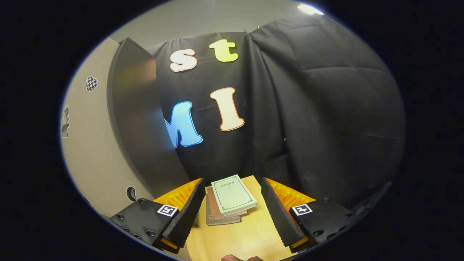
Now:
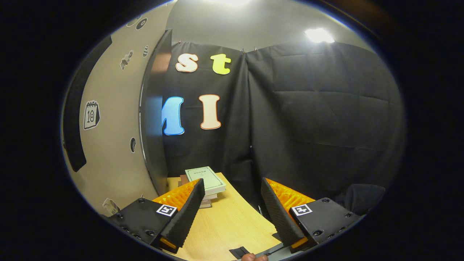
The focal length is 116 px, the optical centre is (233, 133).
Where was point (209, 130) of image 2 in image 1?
[231, 130]
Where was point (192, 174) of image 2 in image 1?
[218, 188]
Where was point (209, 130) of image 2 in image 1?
[231, 131]
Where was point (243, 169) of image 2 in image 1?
[278, 168]
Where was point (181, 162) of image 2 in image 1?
[206, 172]
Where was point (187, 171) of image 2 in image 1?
[213, 184]
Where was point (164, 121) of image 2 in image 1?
[177, 133]
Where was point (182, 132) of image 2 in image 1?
[200, 140]
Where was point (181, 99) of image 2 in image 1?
[189, 103]
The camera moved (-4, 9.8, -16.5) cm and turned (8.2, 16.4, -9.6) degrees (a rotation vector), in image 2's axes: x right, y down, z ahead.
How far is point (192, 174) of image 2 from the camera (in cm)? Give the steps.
Match in image 1: (218, 188)
Lens distortion: too large to triangulate
Depth ≈ 60.5 cm
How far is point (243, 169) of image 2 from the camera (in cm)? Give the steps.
Match in image 1: (278, 168)
Lens distortion: too large to triangulate
Depth ≈ 99.4 cm
